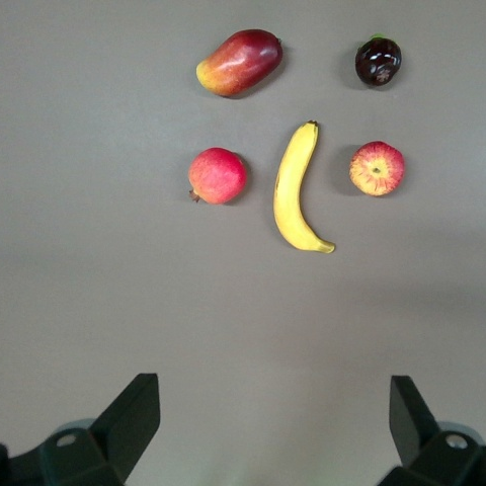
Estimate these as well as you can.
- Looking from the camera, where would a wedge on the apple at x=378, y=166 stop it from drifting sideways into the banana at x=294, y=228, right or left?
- Left.
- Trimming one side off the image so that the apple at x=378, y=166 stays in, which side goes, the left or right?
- Left.
